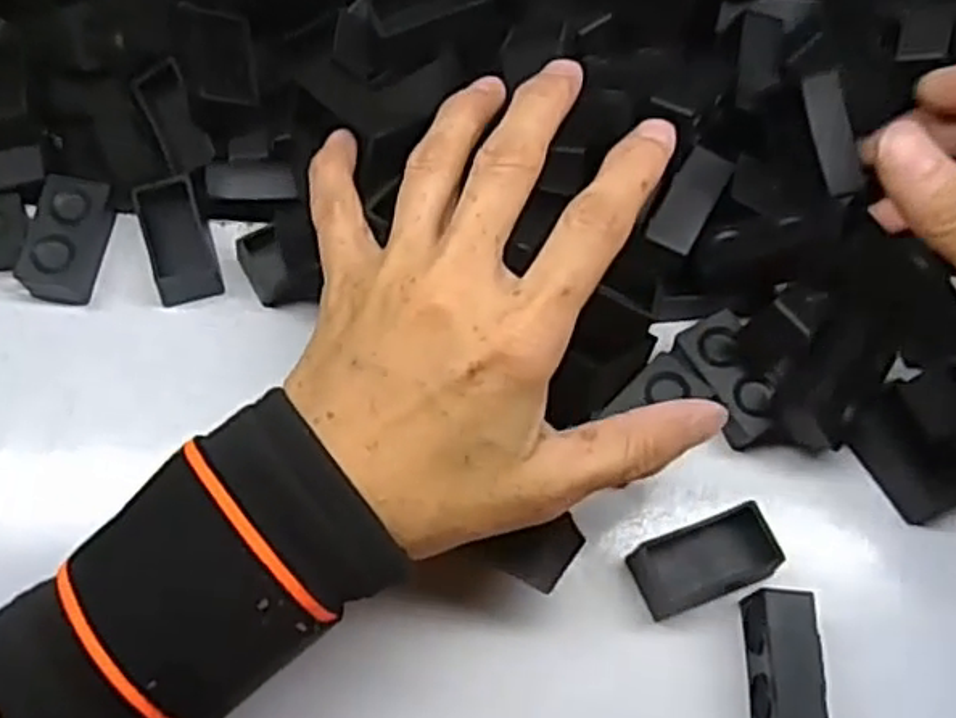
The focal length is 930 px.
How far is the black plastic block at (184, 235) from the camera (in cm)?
33.4
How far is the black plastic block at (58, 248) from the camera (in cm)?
33.4
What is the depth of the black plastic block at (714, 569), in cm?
29.7
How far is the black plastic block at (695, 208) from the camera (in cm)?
31.4
